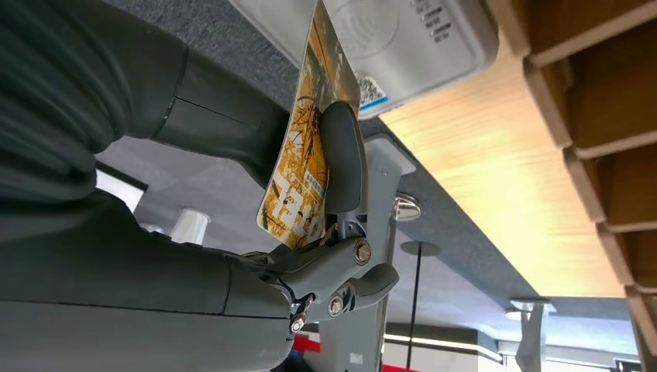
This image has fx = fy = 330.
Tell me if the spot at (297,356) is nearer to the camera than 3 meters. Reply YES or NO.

YES.

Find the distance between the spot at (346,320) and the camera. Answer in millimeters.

1198 millimeters.

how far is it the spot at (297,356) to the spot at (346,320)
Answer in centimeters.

23 centimeters.

